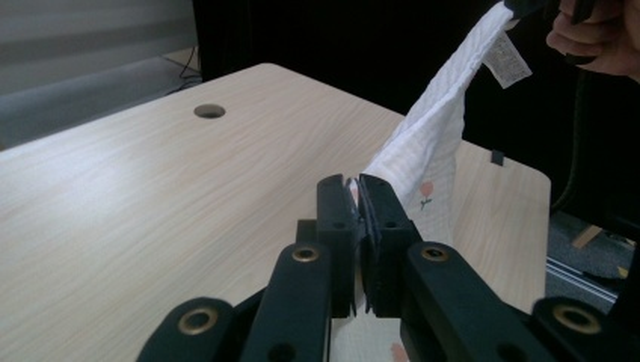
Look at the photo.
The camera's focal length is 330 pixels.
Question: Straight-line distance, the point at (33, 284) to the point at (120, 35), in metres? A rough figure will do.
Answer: 1.55 metres

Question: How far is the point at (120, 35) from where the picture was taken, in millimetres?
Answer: 1463 millimetres

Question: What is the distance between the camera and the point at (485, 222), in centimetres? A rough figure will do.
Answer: 42 centimetres

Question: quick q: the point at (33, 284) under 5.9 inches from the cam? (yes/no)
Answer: no

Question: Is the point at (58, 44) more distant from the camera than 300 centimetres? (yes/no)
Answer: no

